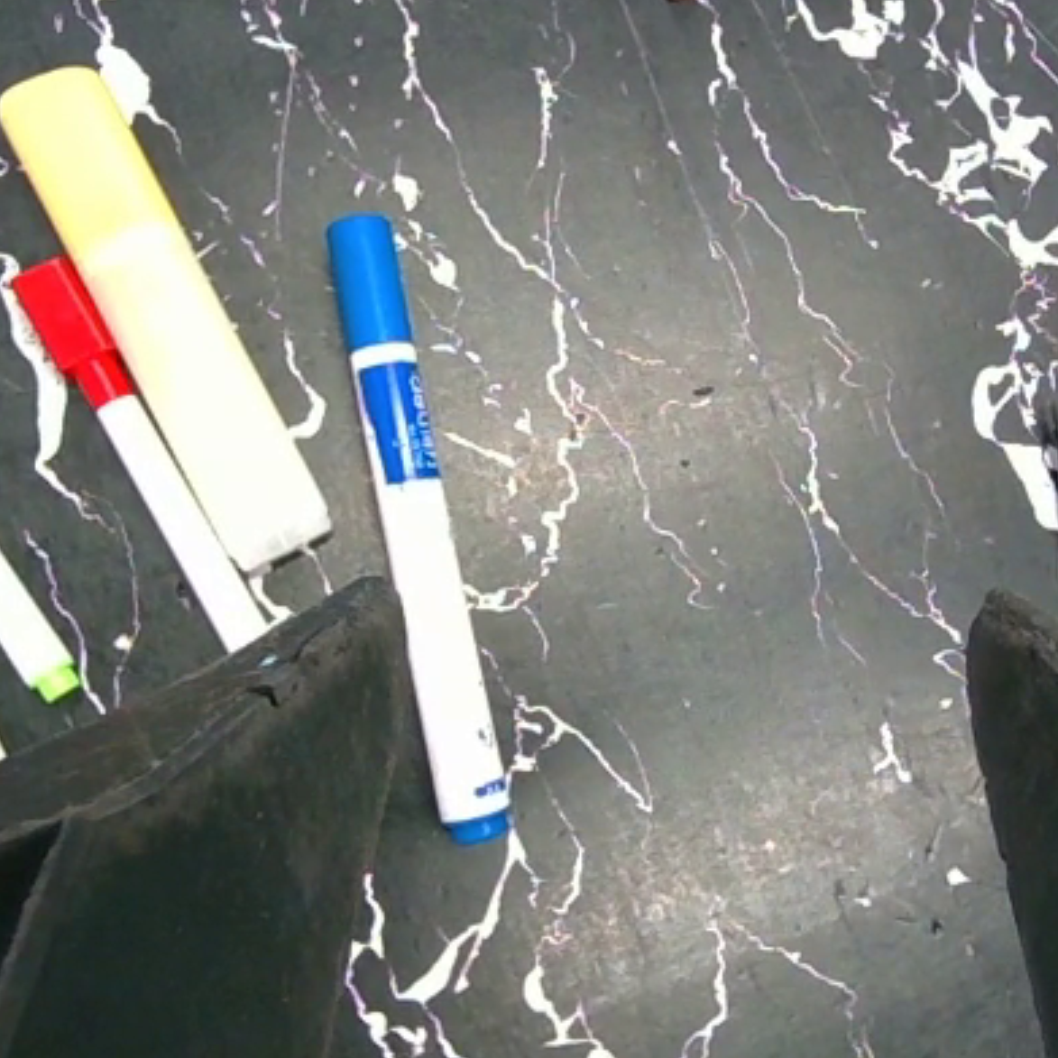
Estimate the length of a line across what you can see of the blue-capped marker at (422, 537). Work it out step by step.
Actual size ~ 14.3 cm
Edges: (358, 214), (482, 840)
Apparent size = sqrt((482 - 358)**2 + (840 - 214)**2) = 638 px
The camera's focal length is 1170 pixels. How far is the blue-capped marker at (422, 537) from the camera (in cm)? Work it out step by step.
Depth = focal length * actual size / apparent size = 1170 * 14.3 / 638 = 26.2 cm
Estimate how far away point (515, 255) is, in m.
0.291
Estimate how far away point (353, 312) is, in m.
0.265
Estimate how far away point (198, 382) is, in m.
0.255
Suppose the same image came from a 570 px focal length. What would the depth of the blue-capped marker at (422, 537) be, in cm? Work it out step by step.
Depth = focal length * actual size / apparent size = 570 * 14.3 / 638 = 12.8 cm
